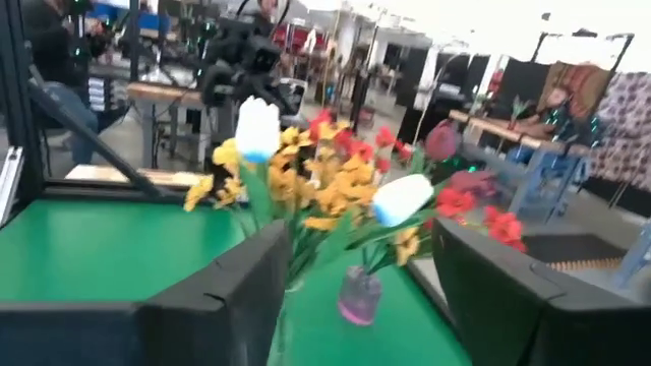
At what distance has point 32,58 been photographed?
0.563 m

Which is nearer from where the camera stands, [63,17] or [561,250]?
[63,17]

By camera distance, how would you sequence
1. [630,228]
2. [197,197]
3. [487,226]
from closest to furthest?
1. [197,197]
2. [487,226]
3. [630,228]

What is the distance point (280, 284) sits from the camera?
0.303ft

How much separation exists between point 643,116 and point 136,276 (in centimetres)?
450.5

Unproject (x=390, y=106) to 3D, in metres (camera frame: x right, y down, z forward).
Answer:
(0.891, -1.007, 4.439)

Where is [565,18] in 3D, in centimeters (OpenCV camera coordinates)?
(254.5, -171.0, 343.4)

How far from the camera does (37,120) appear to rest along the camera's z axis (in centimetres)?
60.0

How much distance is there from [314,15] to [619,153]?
375.1cm

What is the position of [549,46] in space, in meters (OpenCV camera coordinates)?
(2.429, -1.447, 3.499)

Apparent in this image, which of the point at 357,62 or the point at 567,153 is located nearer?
the point at 567,153

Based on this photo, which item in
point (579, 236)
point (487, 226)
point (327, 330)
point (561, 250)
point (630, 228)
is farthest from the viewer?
point (630, 228)

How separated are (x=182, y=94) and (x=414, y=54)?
10.689ft

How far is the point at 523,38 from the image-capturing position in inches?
145.96

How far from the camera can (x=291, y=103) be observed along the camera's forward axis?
508mm

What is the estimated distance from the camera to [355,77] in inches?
173.90

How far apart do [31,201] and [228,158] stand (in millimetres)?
593

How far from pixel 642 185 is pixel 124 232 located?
14.816 ft

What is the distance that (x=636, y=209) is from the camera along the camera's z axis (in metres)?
3.376

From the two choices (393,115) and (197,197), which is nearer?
(197,197)

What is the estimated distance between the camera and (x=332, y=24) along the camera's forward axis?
13.651ft

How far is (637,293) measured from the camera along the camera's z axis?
2.411 meters

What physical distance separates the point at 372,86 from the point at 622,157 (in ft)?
9.358
